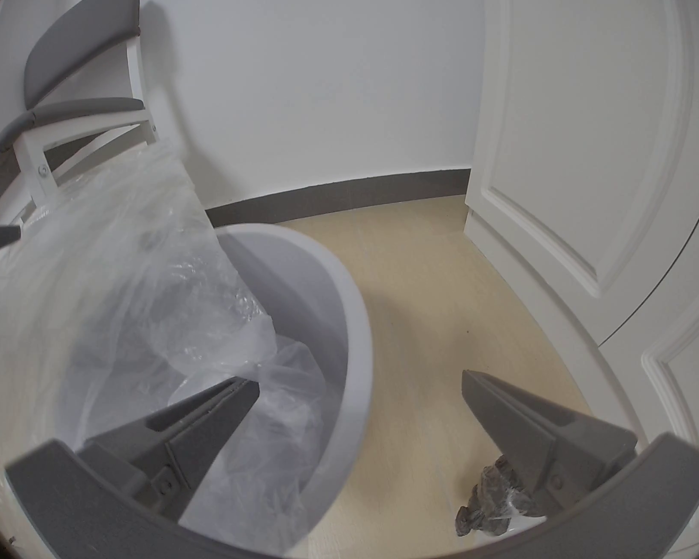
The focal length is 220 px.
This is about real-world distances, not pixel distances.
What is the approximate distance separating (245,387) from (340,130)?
58.8cm

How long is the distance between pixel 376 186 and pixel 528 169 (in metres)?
0.419

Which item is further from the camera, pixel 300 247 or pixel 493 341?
pixel 493 341

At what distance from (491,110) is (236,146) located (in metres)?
0.576

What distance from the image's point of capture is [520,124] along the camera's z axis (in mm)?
243

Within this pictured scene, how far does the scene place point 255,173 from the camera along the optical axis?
534 millimetres

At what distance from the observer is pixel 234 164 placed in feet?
1.656

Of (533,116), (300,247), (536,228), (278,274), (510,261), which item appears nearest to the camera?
(300,247)

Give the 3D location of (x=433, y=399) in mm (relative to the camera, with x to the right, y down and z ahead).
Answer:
(116, 170, 280)

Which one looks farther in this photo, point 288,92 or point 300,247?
point 288,92

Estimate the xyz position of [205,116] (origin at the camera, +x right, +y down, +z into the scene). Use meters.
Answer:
(-0.357, -0.389, 0.402)

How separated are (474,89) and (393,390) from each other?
2.450 ft

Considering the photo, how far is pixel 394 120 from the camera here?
490 mm

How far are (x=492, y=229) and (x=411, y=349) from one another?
0.985 feet

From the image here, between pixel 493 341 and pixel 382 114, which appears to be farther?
pixel 382 114

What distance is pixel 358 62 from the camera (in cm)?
37.7

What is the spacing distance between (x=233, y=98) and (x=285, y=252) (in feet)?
1.683

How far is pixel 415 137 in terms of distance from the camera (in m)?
0.527

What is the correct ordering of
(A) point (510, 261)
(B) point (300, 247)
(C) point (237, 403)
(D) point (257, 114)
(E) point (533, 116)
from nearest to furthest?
1. (C) point (237, 403)
2. (B) point (300, 247)
3. (E) point (533, 116)
4. (A) point (510, 261)
5. (D) point (257, 114)

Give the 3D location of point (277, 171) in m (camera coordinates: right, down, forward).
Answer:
(-0.196, -0.287, 0.542)

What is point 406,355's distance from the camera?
0.333 metres

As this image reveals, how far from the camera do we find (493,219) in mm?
380

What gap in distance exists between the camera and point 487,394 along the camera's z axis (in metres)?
0.072
